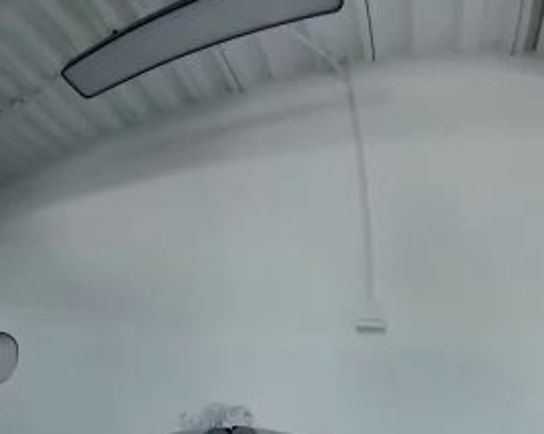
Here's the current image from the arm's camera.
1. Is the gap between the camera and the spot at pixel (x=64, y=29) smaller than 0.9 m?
no
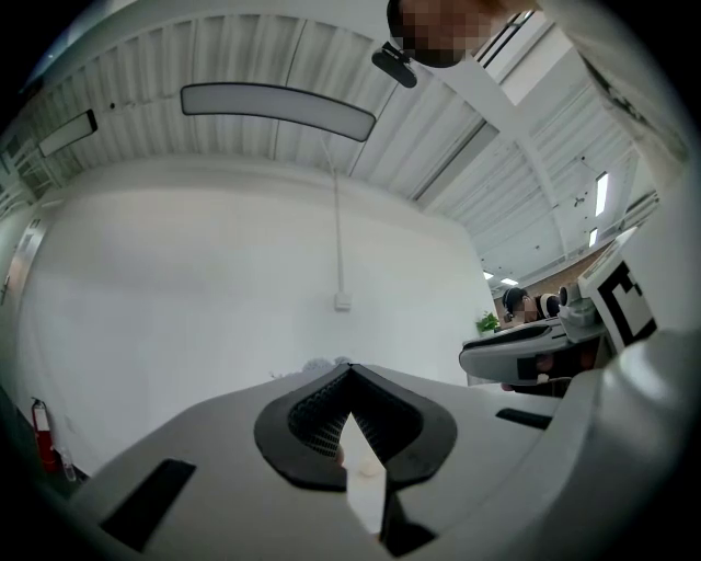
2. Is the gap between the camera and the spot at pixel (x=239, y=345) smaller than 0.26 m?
no
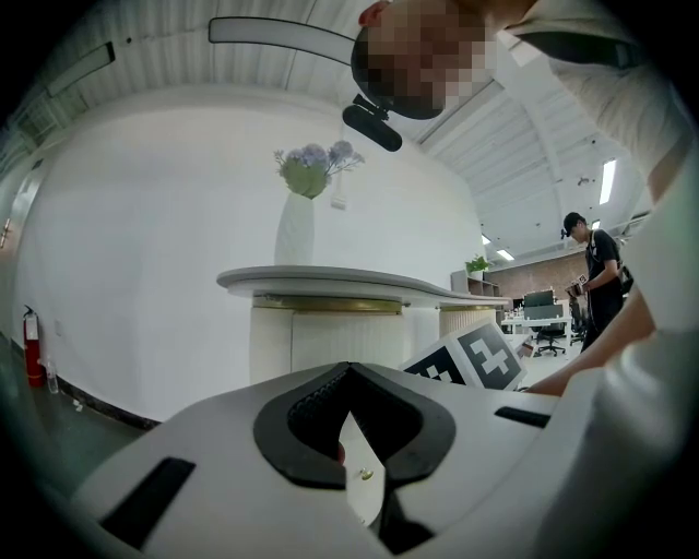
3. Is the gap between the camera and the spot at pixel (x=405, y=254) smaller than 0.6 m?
no
